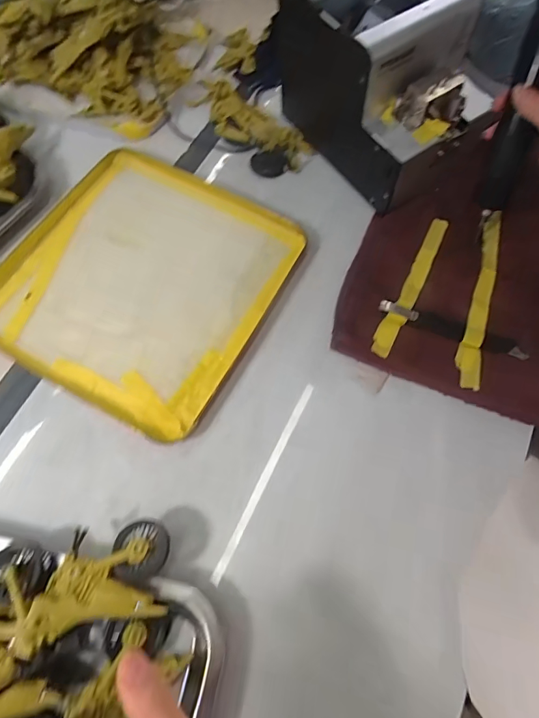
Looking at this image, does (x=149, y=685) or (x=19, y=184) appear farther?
(x=19, y=184)

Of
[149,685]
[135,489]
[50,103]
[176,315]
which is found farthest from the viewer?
[50,103]

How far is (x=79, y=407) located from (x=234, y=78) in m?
0.421

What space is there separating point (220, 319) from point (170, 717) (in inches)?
10.69

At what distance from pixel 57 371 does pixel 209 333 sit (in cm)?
13.2

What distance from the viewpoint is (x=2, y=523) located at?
33.6 centimetres

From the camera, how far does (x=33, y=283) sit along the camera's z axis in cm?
41.3

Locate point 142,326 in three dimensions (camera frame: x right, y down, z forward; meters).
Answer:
(-0.113, -0.031, 0.391)

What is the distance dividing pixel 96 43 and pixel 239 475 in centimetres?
50.0

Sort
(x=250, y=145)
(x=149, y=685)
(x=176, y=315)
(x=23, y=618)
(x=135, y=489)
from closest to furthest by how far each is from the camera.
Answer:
(x=149, y=685), (x=23, y=618), (x=135, y=489), (x=176, y=315), (x=250, y=145)

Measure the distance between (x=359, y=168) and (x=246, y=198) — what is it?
118 millimetres

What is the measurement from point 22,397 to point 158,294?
0.140m

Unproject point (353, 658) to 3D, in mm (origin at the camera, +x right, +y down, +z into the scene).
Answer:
(62, 213, 317)

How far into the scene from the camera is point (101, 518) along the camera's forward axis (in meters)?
0.344

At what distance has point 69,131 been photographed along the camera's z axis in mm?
467

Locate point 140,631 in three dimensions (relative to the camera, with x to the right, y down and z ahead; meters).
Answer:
(-0.084, 0.178, 0.300)

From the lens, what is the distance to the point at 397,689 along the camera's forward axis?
12.19 inches

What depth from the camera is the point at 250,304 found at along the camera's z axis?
15.75 inches

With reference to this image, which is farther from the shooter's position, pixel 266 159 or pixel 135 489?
pixel 266 159

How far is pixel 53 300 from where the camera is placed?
406 mm

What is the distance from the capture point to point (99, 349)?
385 mm

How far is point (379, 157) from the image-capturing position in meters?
0.365

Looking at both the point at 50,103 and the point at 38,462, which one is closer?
the point at 38,462
